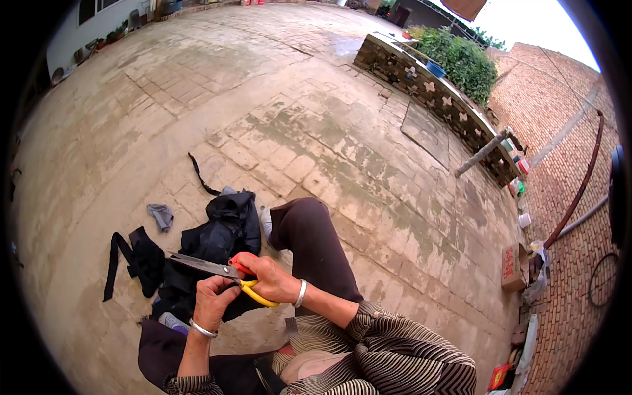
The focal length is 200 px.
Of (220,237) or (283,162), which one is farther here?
(283,162)

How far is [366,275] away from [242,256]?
78.2 cm

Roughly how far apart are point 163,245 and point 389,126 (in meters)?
1.844

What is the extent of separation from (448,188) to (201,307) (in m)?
1.860

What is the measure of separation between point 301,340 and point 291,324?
0.095 m

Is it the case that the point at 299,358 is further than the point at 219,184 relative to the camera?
No

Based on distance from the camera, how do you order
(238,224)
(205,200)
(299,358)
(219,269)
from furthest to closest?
(205,200)
(238,224)
(299,358)
(219,269)

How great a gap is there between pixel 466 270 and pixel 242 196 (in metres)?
1.626

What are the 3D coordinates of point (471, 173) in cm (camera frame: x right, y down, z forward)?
(175.7, -29.0, 181.4)

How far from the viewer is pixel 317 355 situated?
30.9 centimetres

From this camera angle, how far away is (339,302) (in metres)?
0.333

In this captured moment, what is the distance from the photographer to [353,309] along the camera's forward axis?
0.339 m

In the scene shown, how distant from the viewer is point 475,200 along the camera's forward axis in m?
1.639

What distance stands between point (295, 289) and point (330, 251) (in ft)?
0.537

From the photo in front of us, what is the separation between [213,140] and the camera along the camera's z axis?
1.035 metres

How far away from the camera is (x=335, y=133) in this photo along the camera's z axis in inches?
53.40

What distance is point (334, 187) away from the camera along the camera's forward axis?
113.6 cm

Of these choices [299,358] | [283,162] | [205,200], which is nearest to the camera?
[299,358]

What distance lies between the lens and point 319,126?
1.349m

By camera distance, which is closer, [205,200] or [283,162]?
[205,200]

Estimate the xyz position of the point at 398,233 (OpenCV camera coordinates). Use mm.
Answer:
(479, 207, 1125)

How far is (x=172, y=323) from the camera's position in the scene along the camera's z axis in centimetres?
51.7

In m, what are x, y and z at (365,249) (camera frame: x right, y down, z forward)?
(0.251, 0.264, 1.010)
